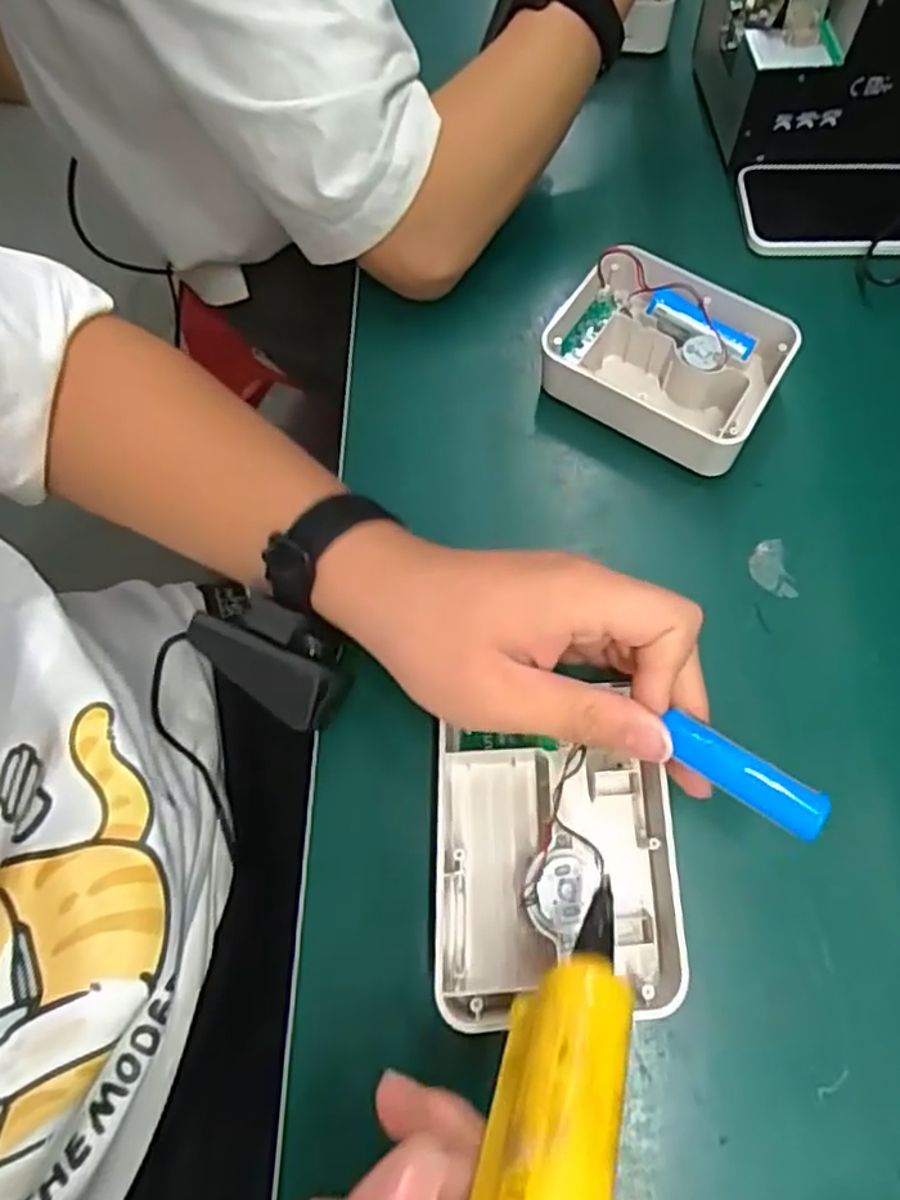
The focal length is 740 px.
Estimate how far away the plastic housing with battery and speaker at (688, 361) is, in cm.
43.5
